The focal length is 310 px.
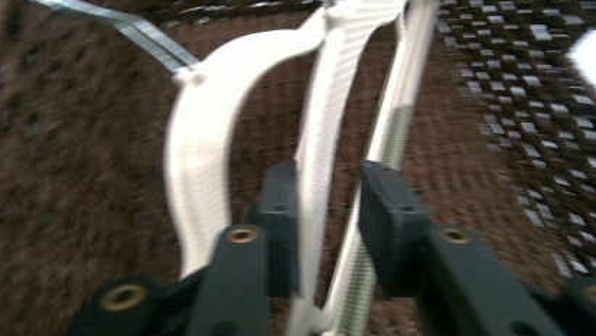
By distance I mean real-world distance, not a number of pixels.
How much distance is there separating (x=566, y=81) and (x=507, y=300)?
190 mm

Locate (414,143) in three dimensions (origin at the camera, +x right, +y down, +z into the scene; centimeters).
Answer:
(8.4, -1.8, 22.5)

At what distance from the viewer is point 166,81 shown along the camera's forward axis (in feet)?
0.744

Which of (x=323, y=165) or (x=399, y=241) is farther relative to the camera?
(x=323, y=165)

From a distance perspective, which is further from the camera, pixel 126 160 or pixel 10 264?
pixel 126 160

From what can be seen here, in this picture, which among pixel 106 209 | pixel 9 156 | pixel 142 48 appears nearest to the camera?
pixel 9 156

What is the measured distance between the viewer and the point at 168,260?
0.575 ft

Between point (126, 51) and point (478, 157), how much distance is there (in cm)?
25.5

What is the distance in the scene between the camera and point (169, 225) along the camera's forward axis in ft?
0.604

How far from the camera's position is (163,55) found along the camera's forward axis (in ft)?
0.775

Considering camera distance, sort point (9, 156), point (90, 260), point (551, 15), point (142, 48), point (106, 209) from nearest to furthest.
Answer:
1. point (9, 156)
2. point (90, 260)
3. point (106, 209)
4. point (551, 15)
5. point (142, 48)

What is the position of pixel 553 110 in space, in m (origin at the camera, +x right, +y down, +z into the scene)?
(0.154, -0.035, 0.188)

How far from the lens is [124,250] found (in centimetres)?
16.5

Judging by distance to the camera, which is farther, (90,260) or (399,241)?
(90,260)

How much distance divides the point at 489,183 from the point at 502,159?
0.078ft

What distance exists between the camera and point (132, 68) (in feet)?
0.707

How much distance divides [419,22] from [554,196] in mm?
167

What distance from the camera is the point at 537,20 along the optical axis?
0.191 m

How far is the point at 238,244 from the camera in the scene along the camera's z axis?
0.065 meters

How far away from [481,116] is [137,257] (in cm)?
25.6

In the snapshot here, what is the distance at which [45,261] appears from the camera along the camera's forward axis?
10.0 centimetres

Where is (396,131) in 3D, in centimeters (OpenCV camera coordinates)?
(7.1, -2.6, 22.5)

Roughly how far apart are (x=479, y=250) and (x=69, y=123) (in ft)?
0.486
